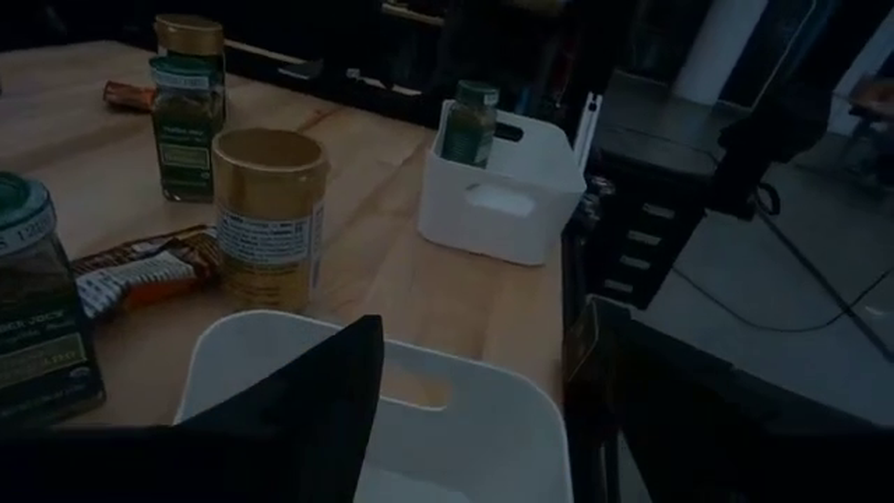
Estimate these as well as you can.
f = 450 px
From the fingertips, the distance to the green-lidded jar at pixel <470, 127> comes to 39.6 cm.
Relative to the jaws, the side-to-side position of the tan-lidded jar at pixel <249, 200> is 11.2 cm left.
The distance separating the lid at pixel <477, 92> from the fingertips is 39.3 cm.
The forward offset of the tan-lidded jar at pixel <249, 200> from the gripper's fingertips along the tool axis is 12.6 cm.
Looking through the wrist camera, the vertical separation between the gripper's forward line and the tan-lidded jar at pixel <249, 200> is 0.4 cm up.
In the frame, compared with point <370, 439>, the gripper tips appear higher.
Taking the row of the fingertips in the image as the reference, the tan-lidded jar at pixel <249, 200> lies above it.
